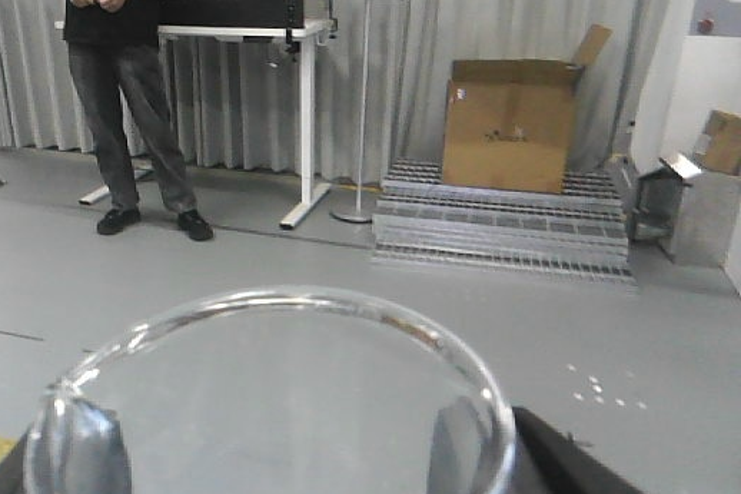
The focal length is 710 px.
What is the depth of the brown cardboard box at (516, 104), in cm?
269.3
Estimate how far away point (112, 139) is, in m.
2.941
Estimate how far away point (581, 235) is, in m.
2.725
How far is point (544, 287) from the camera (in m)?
2.586
